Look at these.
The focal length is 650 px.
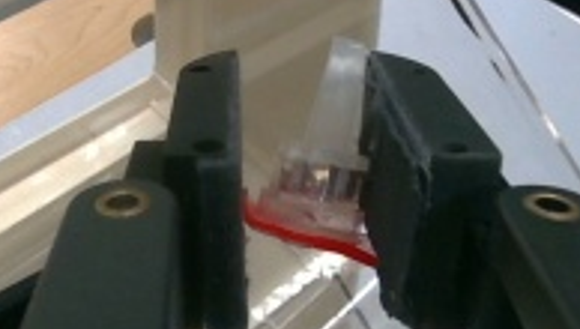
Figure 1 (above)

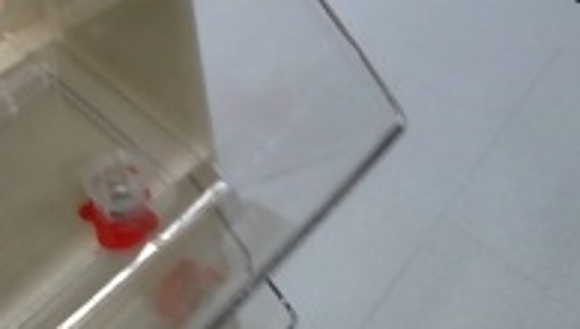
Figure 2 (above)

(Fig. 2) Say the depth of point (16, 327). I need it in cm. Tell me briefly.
18.1 cm, roughly.
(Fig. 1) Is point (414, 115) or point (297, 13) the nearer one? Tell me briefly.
Point (414, 115) is closest.
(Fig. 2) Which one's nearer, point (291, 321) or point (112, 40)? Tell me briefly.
Pretty sure it's point (112, 40).
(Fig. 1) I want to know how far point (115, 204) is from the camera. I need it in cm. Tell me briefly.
Close to 8.0 cm.
